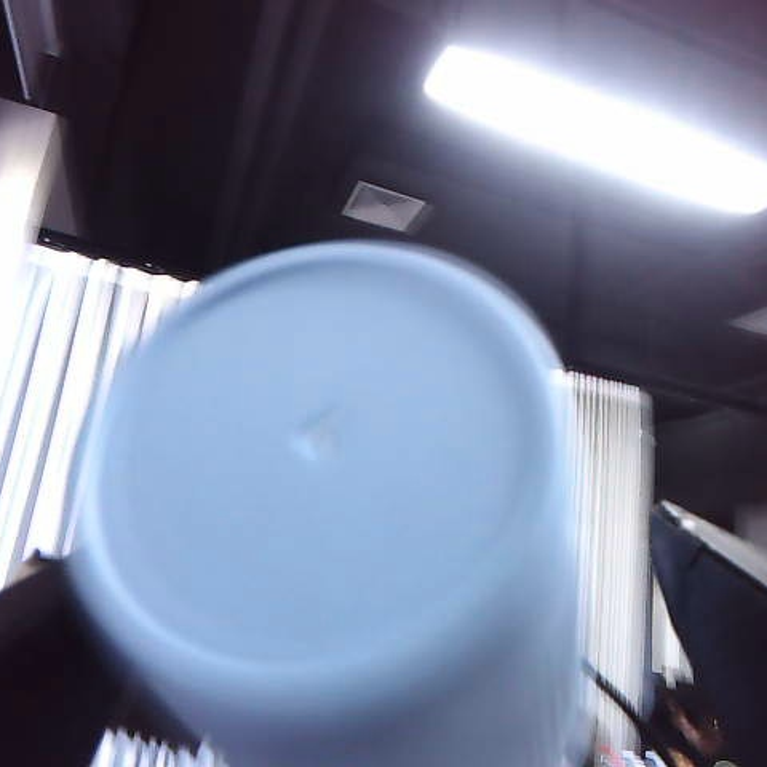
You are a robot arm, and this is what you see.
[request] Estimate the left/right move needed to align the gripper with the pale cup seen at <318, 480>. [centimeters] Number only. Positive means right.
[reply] -1.1
